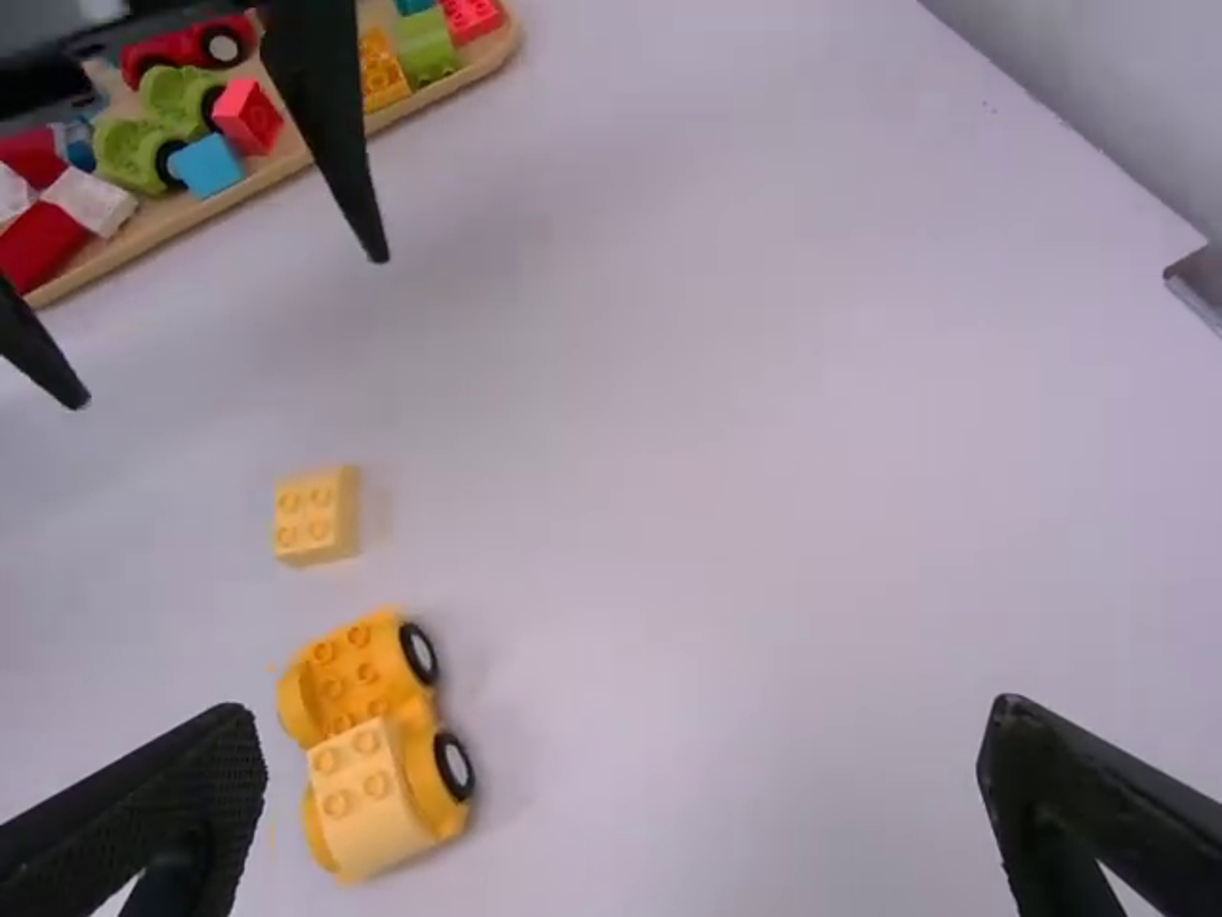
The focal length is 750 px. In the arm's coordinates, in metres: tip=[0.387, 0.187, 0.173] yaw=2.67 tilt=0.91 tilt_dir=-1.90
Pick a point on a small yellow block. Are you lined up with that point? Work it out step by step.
Small yellow block: at (316, 505)
Going straight down, the gripper lands at: (725, 796)
Gap right in the picture ≈ -0.177 m
Gap up in the picture ≈ 0.123 m
Picture right, in the arm's axes = (cos(yaw), sin(yaw)) = (cos(2.67), sin(2.67)) = (-0.891, 0.454)
Picture up, in the arm's axes = (-sin(yaw), cos(yaw)) = (-0.454, -0.891)
Move = gap right · picture right + gap up · picture up = -0.177 · (-0.891, 0.454) + 0.123 · (-0.454, -0.891) = (0.102, -0.190) m
Goal = tip + move = (0.387, 0.187) + (0.102, -0.190) = (0.489, -0.003) m
Distance to move = √(0.102² + (-0.190)²) = 0.216 m
Lined up (within 0.02 m)? 0.216 ≥ 0.02, so no
